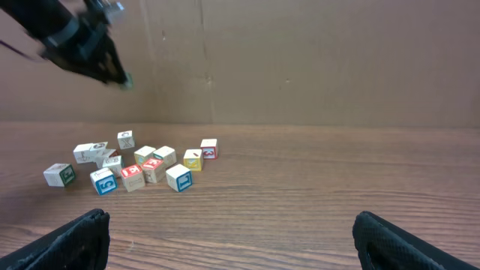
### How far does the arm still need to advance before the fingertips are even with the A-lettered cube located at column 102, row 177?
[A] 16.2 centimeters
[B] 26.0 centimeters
B

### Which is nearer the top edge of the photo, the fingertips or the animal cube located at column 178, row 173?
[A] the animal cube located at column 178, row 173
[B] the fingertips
A

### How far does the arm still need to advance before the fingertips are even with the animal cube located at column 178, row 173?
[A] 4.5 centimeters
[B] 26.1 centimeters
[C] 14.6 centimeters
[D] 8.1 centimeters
B

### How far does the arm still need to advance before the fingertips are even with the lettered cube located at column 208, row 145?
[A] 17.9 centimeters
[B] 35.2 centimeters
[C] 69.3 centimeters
B

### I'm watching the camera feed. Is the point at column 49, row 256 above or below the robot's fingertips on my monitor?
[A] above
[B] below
B

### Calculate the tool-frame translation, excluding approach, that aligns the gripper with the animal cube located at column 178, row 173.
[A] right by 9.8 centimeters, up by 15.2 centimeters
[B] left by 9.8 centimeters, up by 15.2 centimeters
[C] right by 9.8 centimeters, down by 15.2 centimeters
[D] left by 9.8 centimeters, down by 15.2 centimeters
D

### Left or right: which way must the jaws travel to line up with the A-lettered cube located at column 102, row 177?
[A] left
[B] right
A

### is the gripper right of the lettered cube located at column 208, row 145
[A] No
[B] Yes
B

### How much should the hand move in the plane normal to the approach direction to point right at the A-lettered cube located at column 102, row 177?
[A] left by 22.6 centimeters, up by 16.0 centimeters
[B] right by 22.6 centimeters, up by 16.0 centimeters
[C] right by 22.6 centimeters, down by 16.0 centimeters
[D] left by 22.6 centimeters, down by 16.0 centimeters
D

